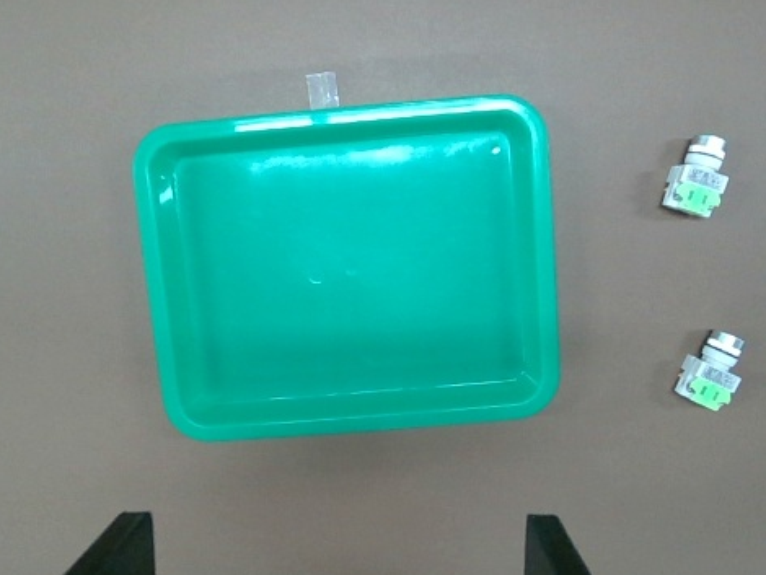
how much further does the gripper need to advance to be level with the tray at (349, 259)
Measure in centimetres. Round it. The tray at (349, 259): 39 cm.
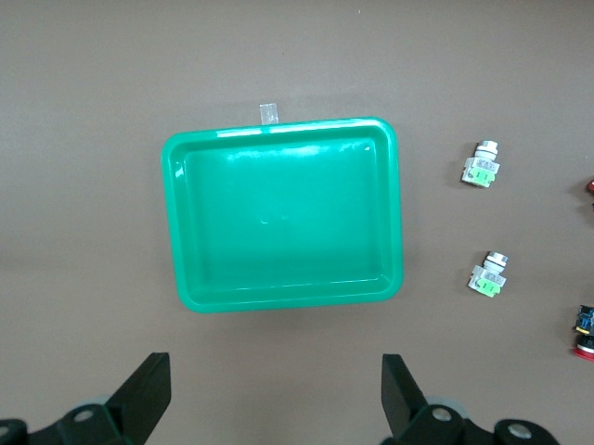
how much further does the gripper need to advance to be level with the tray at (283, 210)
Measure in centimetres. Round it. The tray at (283, 210): 39 cm.
